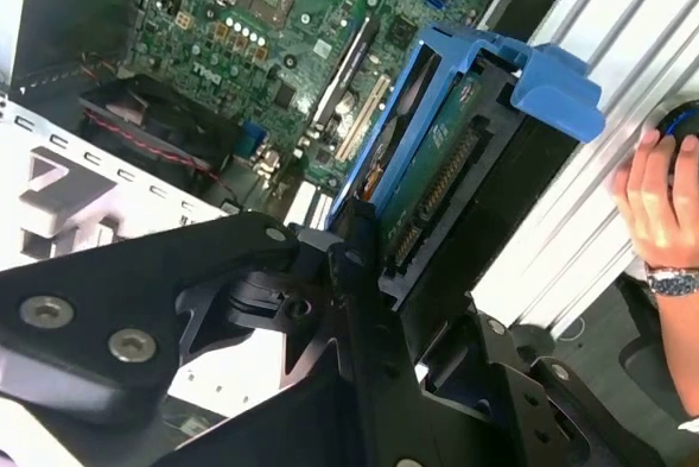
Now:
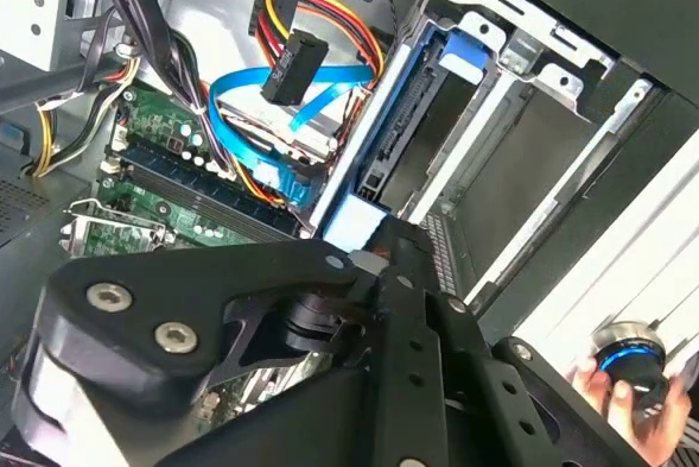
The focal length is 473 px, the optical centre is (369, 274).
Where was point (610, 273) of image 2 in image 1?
[680, 29]
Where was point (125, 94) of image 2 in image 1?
out of view
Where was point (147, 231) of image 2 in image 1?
out of view
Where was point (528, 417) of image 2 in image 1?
on the gripper
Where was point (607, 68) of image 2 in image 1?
out of view
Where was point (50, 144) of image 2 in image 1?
out of view
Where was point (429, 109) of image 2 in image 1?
out of view
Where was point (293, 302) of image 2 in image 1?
on the gripper
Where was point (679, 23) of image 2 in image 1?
out of view
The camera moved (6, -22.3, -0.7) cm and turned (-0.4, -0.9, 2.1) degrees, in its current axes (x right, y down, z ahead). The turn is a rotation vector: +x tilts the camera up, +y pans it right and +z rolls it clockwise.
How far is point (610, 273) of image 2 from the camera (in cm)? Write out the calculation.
In image 1: (680, 29)
Lens distortion: small
With the camera's turn undone = (680, 29) rotated by (0.4, 0.9, -2.1) degrees = (683, 11)
Shift in y = 11 - 273 = -262 px
Pixels from centre = 11 - 274 = -263 px
Depth = (focal length × move down - pixels from centre × move ahead) / shift = (473 × (-22.3) - (-263) × (-0.7)) / (-262) = (-10547.9 - 184.1) / (-262) = -10732 / (-262) = 41.0 cm
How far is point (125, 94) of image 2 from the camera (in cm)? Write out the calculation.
In image 1: out of view, so can't triangulate
Depth ≈ 31.7 cm
